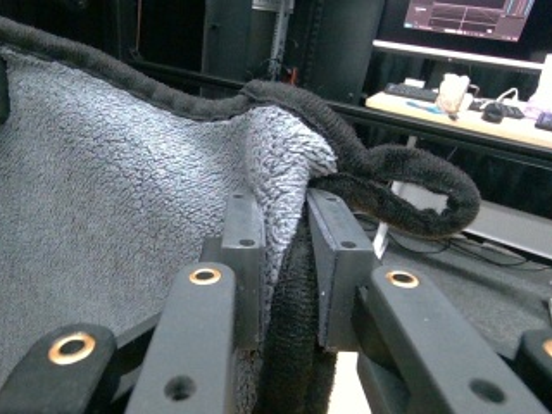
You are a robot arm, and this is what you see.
Query: Who's closer to the camera, the spot at (x=57, y=166) or the spot at (x=285, y=328)?
Result: spot at (x=285, y=328)
Query: So how far away from us is the spot at (x=445, y=118) in this picture? Use metres.
Result: 1.057
Query: distance camera the towel at (x=83, y=233)
Use metres.
Result: 0.126
Query: Estimate the distance from the camera to the spot at (x=539, y=294). Use metres.
Result: 1.607
Query: How far does the spot at (x=28, y=221) lie from the point of view of this shot? Use metres.
Result: 0.130
Query: What distance is the spot at (x=154, y=195) from the camera at? Use metres.
Result: 0.114
